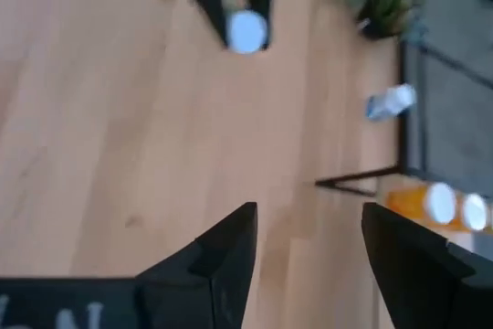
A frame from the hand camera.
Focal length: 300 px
Q1. How far does the TCP still need to travel forward to reach the level of the white cap at (438, 201)?
A1. Approx. 0.197 m.

Q2. does the gripper need to shift left to line up with the white cap at (438, 201)
(yes/no)
A2. no

